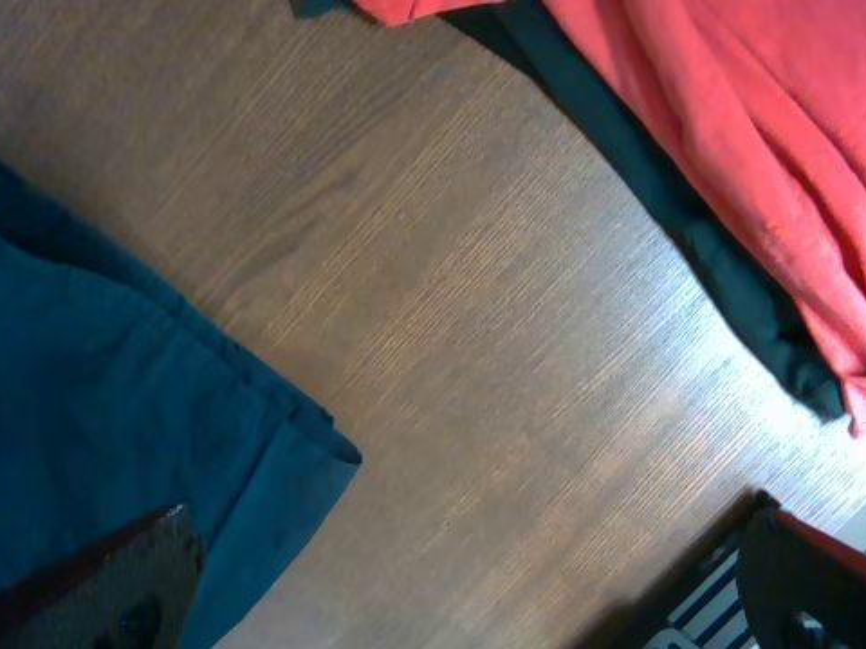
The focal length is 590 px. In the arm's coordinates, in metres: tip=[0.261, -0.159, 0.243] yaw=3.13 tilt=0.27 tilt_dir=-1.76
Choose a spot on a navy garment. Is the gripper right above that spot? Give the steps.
Navy garment: pixel (89, 413)
Spot straight below the gripper: (449, 311)
Offset right in the picture: about -0.212 m
Offset up in the picture: about -0.059 m
Picture right, in the arm's axes = (cos(yaw), sin(yaw)) = (cos(3.13), sin(3.13)) = (-1.000, 0.012)
Picture up, in the arm's axes = (-sin(yaw), cos(yaw)) = (-0.012, -1.000)
Move = offset right * picture right + offset up * picture up = -0.212 * (-1.000, 0.012) + (-0.059) * (-0.012, -1.000) = (0.213, 0.056) m
New position = tip + move = (0.261, -0.159) + (0.213, 0.056) = (0.474, -0.103) m
Length of the move = sqrt(0.213^2 + 0.056^2) = 0.220 m
Lined up (within 0.02 m)? 0.220 >= 0.02, so no
